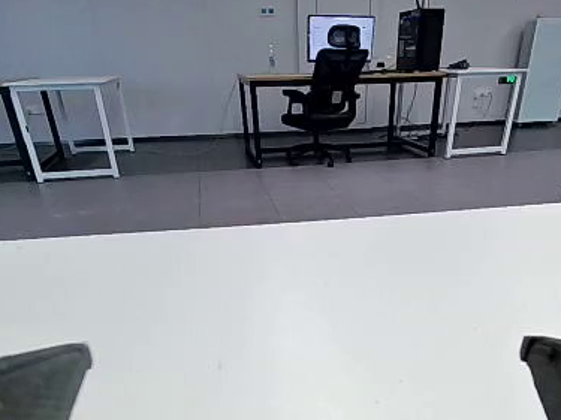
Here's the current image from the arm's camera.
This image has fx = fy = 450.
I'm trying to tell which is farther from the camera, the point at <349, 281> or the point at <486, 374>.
the point at <349, 281>
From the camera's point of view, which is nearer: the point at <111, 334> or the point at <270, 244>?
the point at <111, 334>
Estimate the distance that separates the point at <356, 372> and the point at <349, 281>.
11.1 cm
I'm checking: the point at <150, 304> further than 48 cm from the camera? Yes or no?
no
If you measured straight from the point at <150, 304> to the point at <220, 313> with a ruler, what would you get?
5.4 cm
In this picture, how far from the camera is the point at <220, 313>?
30.5 cm
